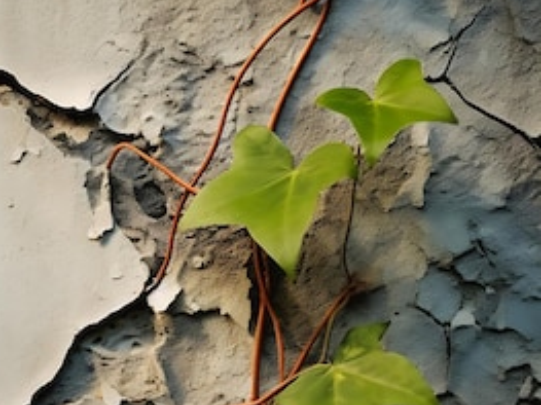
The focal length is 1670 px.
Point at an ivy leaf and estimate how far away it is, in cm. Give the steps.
Location: (270, 192)
Endpoints: (182, 229), (354, 159)
Apparent size = sqrt((354 - 182)**2 + (229 - 159)**2) = 186 px
Actual size ~ 6.4 cm
Distance from the camera = focal length * actual size / apparent size = 1670 * 6.4 / 186 = 57.5 cm
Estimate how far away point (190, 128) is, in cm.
61.8
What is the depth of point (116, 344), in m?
0.62
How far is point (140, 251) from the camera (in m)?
0.62
